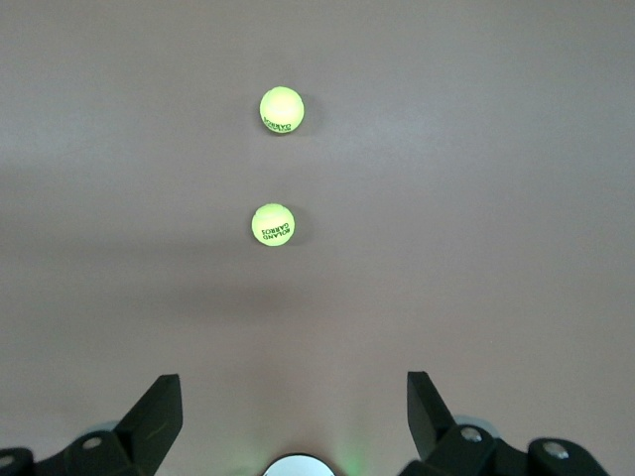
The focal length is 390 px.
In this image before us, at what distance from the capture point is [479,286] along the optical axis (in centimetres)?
66.3

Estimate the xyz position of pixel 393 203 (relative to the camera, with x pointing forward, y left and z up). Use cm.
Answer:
(64.2, -12.3, 6.0)

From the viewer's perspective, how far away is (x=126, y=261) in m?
0.66

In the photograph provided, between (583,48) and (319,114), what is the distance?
429 mm

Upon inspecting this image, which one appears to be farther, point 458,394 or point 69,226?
point 458,394

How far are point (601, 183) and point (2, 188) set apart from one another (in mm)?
1005

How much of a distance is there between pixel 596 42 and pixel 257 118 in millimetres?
549

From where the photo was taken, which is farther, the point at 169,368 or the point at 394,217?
the point at 169,368

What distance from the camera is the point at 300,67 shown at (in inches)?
23.98

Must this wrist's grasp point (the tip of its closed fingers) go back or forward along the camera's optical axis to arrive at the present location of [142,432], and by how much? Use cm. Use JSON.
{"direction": "back", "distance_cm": 4.7}

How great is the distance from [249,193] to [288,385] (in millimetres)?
350

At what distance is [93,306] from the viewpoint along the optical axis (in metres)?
0.67

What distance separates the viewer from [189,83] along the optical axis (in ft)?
2.01

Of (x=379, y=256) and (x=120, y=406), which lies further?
(x=120, y=406)

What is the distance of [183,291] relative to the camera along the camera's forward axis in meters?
0.67

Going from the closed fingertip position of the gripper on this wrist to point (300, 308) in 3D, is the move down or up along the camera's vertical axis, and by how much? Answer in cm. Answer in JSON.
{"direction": "down", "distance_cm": 6.2}

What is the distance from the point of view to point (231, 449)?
71.7 centimetres

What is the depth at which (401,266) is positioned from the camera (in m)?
0.66

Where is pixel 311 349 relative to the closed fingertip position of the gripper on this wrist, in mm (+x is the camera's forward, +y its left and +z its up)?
(520, 5, -136)

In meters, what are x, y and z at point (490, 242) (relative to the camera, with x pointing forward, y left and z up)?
(0.651, -0.290, -0.005)

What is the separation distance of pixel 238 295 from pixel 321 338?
166 millimetres

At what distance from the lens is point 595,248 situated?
65.1 cm

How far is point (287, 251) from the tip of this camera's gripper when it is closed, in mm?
496

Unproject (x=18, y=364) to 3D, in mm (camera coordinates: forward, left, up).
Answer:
(690, 547, -227)

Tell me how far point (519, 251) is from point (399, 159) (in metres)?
0.26
